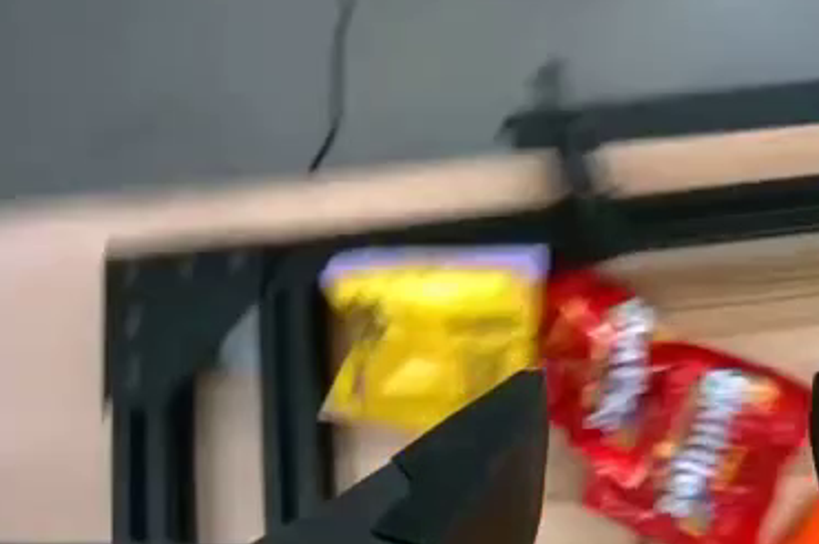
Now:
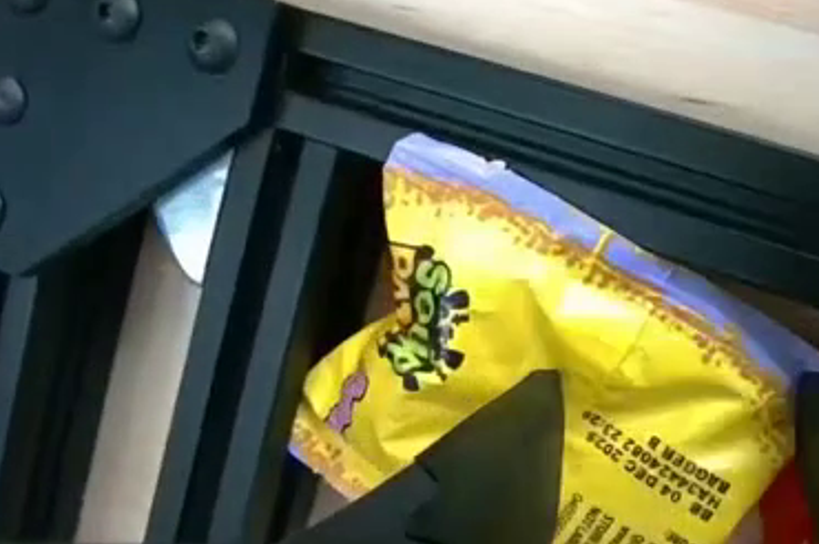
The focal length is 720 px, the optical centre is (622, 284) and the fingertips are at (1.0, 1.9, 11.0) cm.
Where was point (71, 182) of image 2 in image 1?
[175, 350]
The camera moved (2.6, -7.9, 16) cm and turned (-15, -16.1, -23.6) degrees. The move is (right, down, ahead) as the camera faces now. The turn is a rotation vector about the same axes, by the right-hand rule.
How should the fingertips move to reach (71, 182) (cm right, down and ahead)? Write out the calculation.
Same point in image 1: (175, 350)
Lens distortion: small
Corrected for the turn = (175, 350) rotated by (15, 16.1, 23.6) degrees = (451, 36)
Disparity in x = 451 - 71 = 380 px
Pixels from centre = 451 - 622 = -171 px
Depth = (focal length * move right - pixels from centre * move ahead) / disparity = (720 * 2.6 - (-171) * 16) / 380 = (1872 - (-2736)) / 380 = 4608 / 380 = 12.1 cm
Right of the camera = (x - centre x) * depth / focal length = (71 - 622) * 12.1 / 720 = -9.3 cm
Down from the camera = (y - centre y) * depth / focal length = (182 - 284) * 12.1 / 720 = -1.7 cm
Offset = (right, down, depth) - fingertips = (-9.3, -1.7, 12.1) - (1.0, 1.9, 11.0) = (-10.3, -3.6, 1.1) cm
Between the fingers? no
